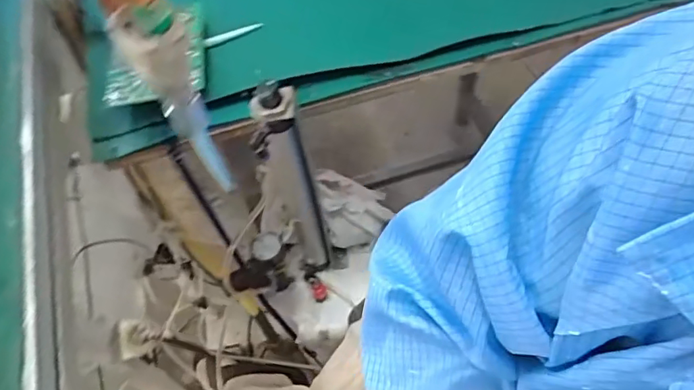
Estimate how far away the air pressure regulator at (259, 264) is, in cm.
65.9
